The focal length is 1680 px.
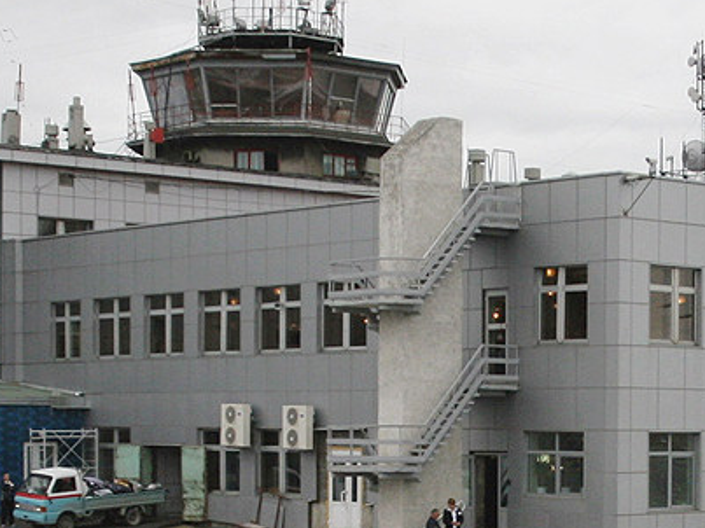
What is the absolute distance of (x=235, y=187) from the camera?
62.4 m

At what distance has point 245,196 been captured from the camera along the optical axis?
206ft

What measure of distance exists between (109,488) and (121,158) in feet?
49.5

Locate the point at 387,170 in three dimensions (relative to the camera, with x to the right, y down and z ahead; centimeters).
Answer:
(81, -217, 3911)

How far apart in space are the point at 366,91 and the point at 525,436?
31488mm

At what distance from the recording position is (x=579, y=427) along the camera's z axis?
3877 cm

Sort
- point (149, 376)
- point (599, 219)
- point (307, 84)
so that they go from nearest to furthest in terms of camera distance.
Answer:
1. point (599, 219)
2. point (149, 376)
3. point (307, 84)

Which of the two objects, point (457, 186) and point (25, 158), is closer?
point (457, 186)

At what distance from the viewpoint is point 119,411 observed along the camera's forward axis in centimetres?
5244

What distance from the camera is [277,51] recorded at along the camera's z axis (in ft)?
221

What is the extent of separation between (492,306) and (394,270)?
360 centimetres

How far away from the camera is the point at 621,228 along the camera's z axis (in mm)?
38163

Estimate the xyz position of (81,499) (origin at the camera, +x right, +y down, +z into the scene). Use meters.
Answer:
(-7.70, 6.68, 47.20)

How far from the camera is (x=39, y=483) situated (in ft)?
154

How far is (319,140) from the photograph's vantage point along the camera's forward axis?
68054mm

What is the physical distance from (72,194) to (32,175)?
5.53 ft

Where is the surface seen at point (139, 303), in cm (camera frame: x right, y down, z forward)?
(-662, 122, 5180)

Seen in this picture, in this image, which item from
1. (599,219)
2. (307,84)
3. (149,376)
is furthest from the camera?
(307,84)

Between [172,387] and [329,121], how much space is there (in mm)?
20609

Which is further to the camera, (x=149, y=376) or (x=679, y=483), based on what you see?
(x=149, y=376)

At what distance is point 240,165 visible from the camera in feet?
225

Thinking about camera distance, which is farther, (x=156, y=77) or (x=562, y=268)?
(x=156, y=77)

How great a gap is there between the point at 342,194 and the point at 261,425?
18.9 metres
